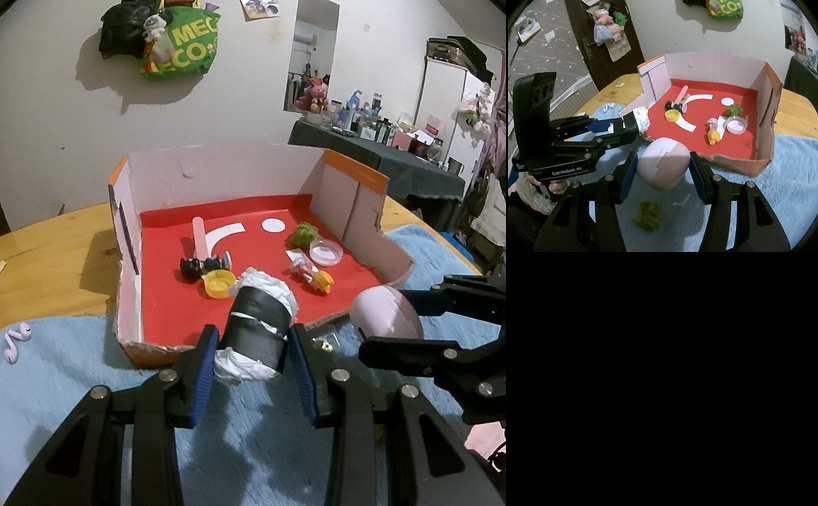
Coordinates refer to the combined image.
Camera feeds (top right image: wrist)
Work out how far the green crumpled toy at pixel (648,217) is from the camera's viewpoint. Report lengths in m. Digits only. 0.112
Work out how far the pale pink egg-shaped case at pixel (663,167) is from the camera's viewpoint. Report lengths in m. Digits only. 0.103
Work out how far point (751,178) is from the camera's viewpoint. Report lengths in m. Digits only. 0.127
Work out how far point (679,102) is from the camera's viewpoint. Report lengths in m. Digits only. 0.282
Work out how far point (649,167) is from the camera's viewpoint. Report lengths in m. Digits only. 0.105
